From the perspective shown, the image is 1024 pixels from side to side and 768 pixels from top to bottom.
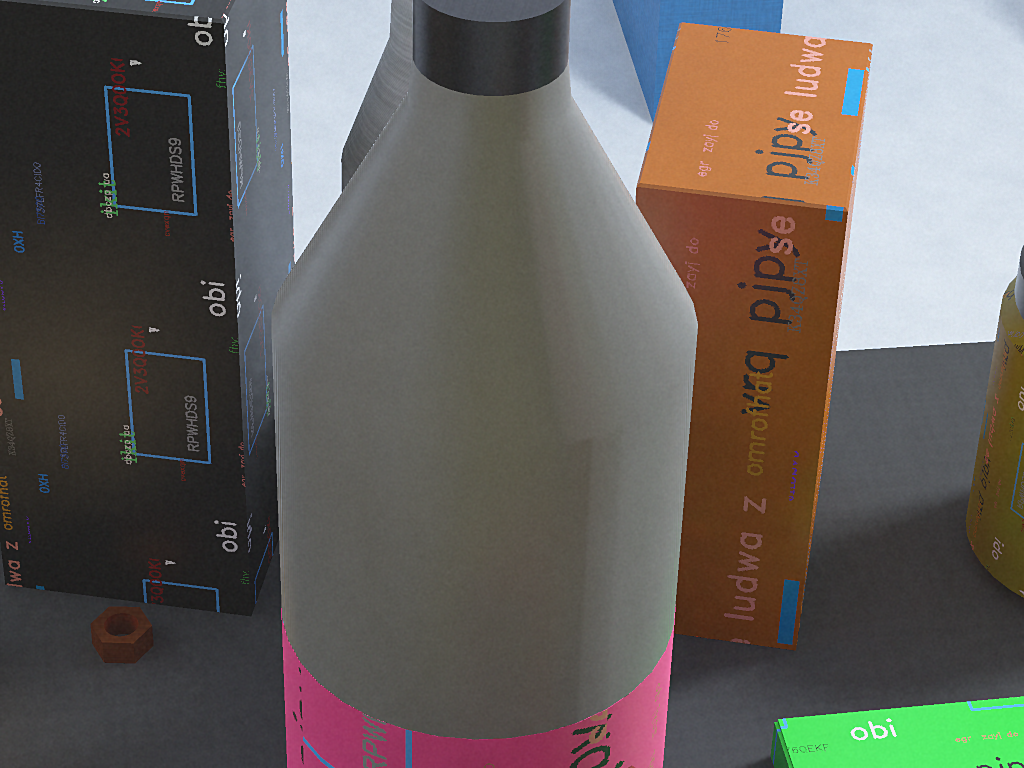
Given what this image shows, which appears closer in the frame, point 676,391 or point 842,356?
point 676,391

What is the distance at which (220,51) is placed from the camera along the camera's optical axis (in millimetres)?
708

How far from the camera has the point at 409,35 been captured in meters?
0.744

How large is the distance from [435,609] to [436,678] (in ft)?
0.063

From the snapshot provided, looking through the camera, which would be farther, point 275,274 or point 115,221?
point 275,274

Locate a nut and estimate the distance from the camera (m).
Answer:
[118,625], 0.819 m

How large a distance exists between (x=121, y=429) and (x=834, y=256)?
21.5cm

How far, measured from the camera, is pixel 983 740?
30.44 inches

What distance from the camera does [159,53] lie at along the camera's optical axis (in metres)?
0.711

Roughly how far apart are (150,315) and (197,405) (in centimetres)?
3.3

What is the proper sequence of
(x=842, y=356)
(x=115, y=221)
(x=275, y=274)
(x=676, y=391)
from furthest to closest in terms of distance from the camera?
1. (x=842, y=356)
2. (x=275, y=274)
3. (x=115, y=221)
4. (x=676, y=391)

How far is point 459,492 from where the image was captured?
531 millimetres

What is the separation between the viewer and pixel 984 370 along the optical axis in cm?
93.8

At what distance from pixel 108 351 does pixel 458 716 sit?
0.802 ft

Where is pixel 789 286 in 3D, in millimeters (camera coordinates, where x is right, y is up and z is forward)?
(76, 27, 743)

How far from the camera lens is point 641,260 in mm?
539

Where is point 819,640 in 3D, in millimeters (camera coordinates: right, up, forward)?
(94, -78, 827)

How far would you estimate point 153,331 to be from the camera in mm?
767
